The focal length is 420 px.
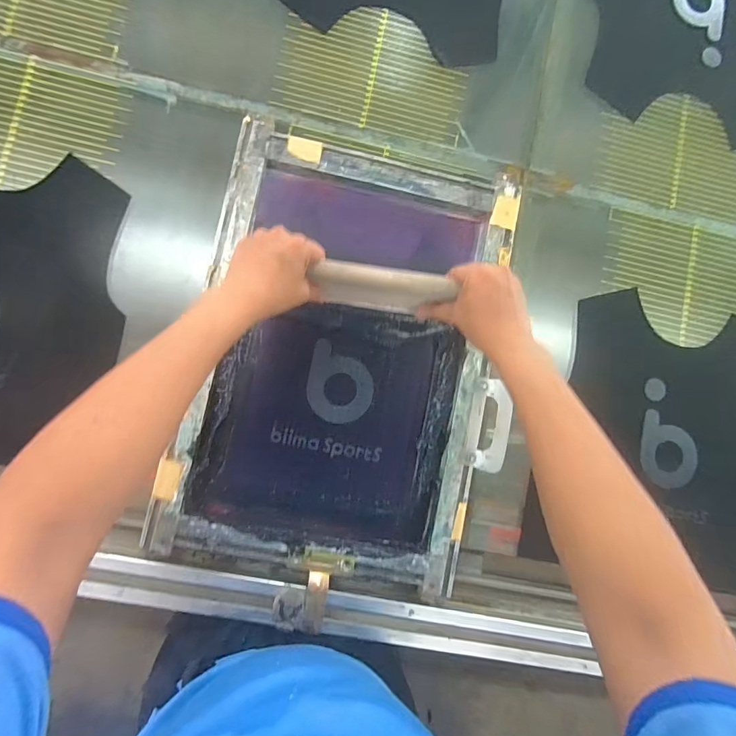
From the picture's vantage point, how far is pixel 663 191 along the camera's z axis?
26.59 inches

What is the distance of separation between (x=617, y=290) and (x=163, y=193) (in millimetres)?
677

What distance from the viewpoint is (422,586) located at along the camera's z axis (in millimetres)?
558

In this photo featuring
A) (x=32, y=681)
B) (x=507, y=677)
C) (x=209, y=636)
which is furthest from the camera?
(x=507, y=677)

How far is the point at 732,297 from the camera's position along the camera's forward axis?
2.227 feet

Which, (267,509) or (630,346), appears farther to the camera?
(630,346)

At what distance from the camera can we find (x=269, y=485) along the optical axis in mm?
547

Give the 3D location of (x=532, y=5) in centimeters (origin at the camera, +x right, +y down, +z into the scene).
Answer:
(25.7, -57.5, 67.0)

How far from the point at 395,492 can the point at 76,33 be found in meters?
0.77

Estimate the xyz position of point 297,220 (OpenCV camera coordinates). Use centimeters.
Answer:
(-9.9, -20.1, 56.5)

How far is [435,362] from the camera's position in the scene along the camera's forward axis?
593mm

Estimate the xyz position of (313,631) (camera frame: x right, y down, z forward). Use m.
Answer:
(-0.068, 0.315, 0.508)

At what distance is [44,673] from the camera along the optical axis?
0.651ft

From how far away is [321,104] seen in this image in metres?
0.60

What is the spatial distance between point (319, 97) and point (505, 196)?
302 mm

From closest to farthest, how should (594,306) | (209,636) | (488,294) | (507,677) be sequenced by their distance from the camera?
(488,294) → (209,636) → (594,306) → (507,677)

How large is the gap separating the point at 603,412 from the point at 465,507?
259mm

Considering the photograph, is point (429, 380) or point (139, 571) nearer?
point (139, 571)

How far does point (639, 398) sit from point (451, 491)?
1.077ft

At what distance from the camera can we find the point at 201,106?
1.869 ft

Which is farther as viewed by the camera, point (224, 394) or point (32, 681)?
point (224, 394)

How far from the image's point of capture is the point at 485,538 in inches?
25.09

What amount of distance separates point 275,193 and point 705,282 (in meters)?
0.65
